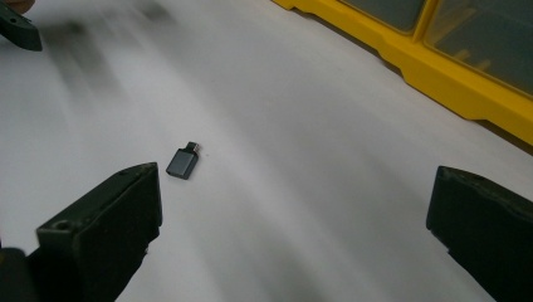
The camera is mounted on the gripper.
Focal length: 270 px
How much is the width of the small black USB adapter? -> Approximately 1.5 centimeters.
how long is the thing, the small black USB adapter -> Approximately 2.7 centimeters.
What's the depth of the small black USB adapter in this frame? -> Approximately 17.9 centimeters.
